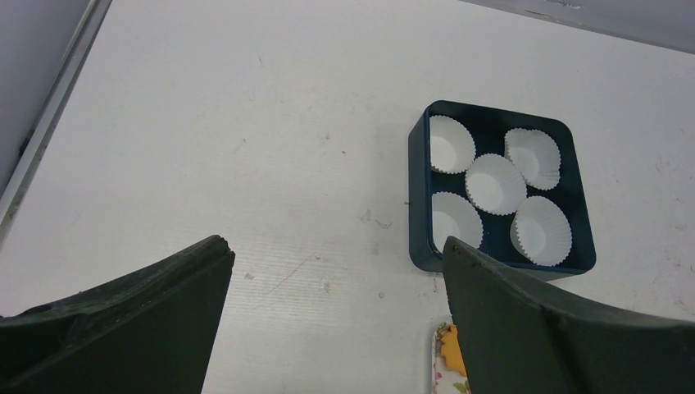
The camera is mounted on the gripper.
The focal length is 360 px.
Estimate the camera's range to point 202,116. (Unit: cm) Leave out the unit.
40.8
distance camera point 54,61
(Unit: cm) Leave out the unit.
42.1
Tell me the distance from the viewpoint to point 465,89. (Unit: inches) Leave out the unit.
19.3
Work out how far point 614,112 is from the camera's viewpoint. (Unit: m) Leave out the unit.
0.526
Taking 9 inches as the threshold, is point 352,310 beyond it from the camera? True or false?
true
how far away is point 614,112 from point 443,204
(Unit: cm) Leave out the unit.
34.5
